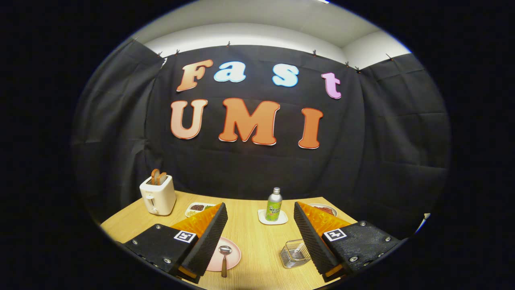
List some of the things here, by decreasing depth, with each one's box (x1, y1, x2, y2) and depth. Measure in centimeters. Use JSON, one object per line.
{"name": "orange letter", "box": [298, 108, 323, 149], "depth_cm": 84.4}
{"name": "pink letter", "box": [321, 72, 341, 99], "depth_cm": 81.9}
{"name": "orange letter", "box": [171, 99, 208, 139], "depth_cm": 80.2}
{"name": "orange letter", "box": [219, 98, 280, 145], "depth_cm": 80.1}
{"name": "blue letter", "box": [272, 64, 299, 87], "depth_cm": 80.0}
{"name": "blue letter", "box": [214, 61, 246, 83], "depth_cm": 77.8}
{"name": "orange letter", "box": [177, 59, 213, 92], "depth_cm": 76.4}
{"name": "white divided tray", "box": [258, 209, 288, 225], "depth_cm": 54.2}
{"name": "green bottle", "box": [265, 187, 282, 222], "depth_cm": 49.9}
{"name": "bread slice", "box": [151, 168, 160, 185], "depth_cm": 46.8}

